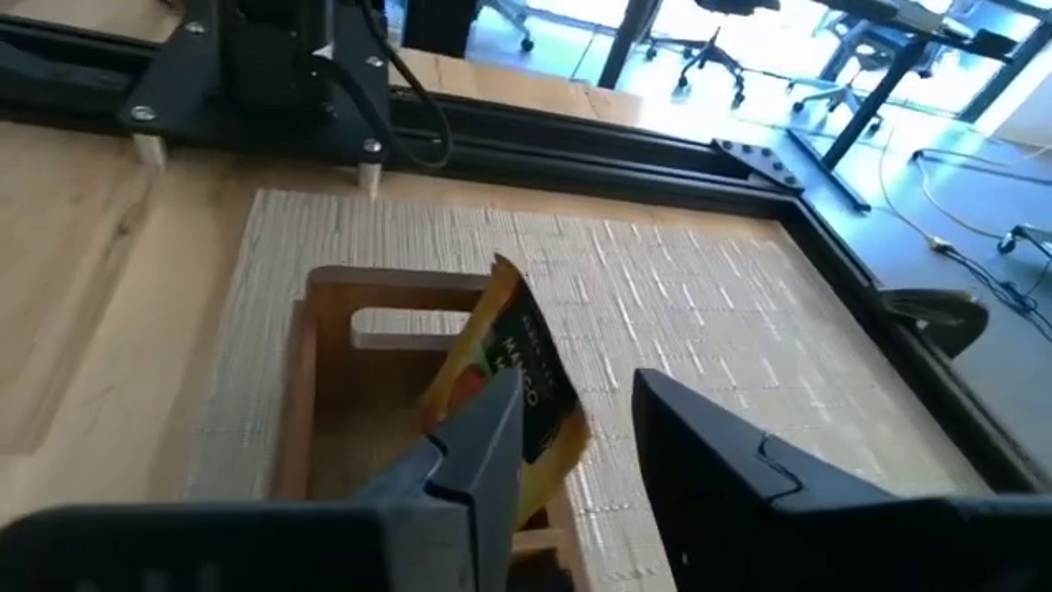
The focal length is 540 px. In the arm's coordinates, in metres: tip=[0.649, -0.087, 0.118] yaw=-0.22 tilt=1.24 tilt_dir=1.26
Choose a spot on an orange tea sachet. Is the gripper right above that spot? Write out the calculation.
Orange tea sachet: pixel (510, 372)
Spot straight below the gripper: (541, 482)
Offset right in the picture: about -0.017 m
Offset up in the picture: about -0.002 m
Picture right, in the arm's axes = (cos(yaw), sin(yaw)) = (cos(-0.22), sin(-0.22)) = (0.976, -0.218)
Picture up, in the arm's axes = (-sin(yaw), cos(yaw)) = (0.218, 0.976)
Move = offset right * picture right + offset up * picture up = -0.017 * (0.976, -0.218) + (-0.002) * (0.218, 0.976) = (-0.017, 0.002) m
Target = tip + move = (0.649, -0.087) + (-0.017, 0.002) = (0.632, -0.085) m
Length of the move = sqrt((-0.017)^2 + 0.002^2) = 0.017 m
Lined up (within 0.02 m)? 0.017 < 0.02, so yes
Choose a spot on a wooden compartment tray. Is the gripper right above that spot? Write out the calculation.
Wooden compartment tray: pixel (329, 354)
Spot straight below the gripper: (541, 482)
Offset right in the picture: about -0.067 m
Offset up in the picture: about 0.057 m
Picture right, in the arm's axes = (cos(yaw), sin(yaw)) = (cos(-0.22), sin(-0.22)) = (0.976, -0.218)
Picture up, in the arm's axes = (-sin(yaw), cos(yaw)) = (0.218, 0.976)
Move = offset right * picture right + offset up * picture up = -0.067 * (0.976, -0.218) + 0.057 * (0.218, 0.976) = (-0.053, 0.070) m
Target = tip + move = (0.649, -0.087) + (-0.053, 0.070) = (0.596, -0.017) m
Length of the move = sqrt((-0.053)^2 + 0.070^2) = 0.088 m
Lined up (within 0.02 m)? 0.088 >= 0.02, so no
